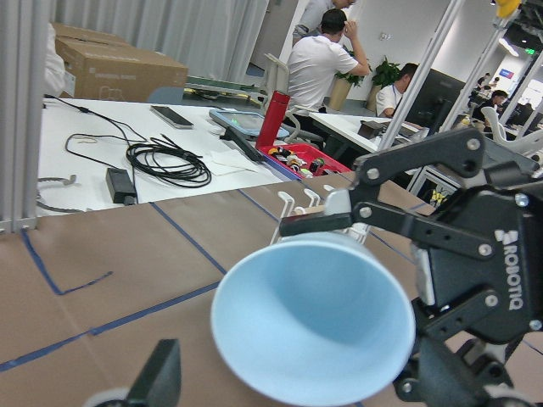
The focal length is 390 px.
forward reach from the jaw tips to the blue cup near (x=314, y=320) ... 0.058m
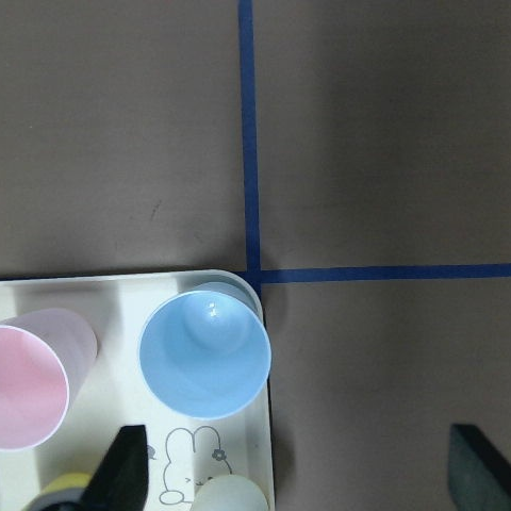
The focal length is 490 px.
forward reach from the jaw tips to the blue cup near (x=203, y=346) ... 0.184m
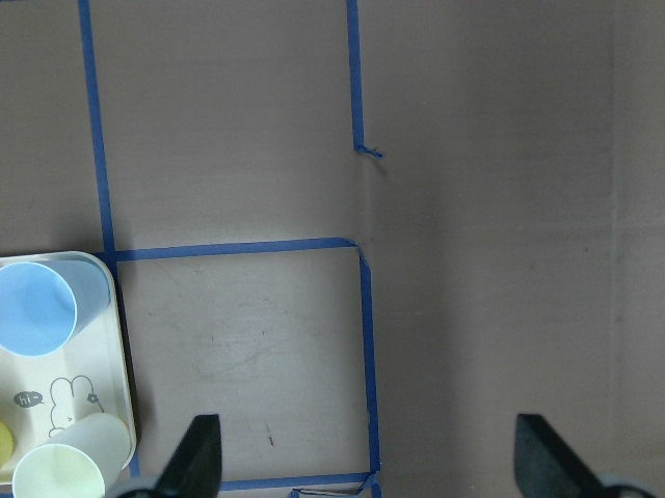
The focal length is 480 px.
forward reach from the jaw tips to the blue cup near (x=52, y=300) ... 0.291m
